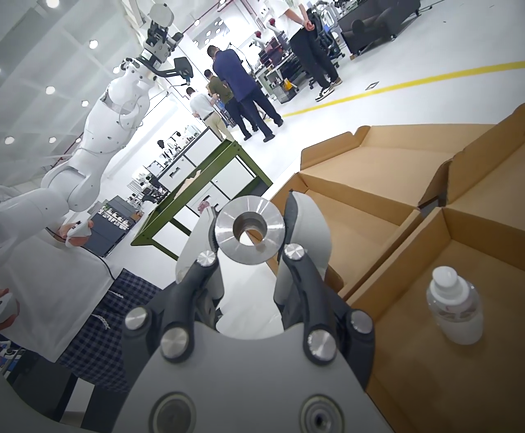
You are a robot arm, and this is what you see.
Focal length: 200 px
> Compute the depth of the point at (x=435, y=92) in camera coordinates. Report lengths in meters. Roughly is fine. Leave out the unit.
1.3
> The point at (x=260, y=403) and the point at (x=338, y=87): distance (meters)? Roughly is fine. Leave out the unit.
3.4
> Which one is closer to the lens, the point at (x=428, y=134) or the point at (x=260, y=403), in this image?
point at (x=260, y=403)
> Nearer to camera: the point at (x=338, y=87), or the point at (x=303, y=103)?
point at (x=338, y=87)
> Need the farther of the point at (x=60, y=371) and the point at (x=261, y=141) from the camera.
point at (x=261, y=141)
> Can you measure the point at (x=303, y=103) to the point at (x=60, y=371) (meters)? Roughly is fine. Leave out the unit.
4.1
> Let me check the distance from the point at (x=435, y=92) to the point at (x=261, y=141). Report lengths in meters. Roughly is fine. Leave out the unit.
2.6
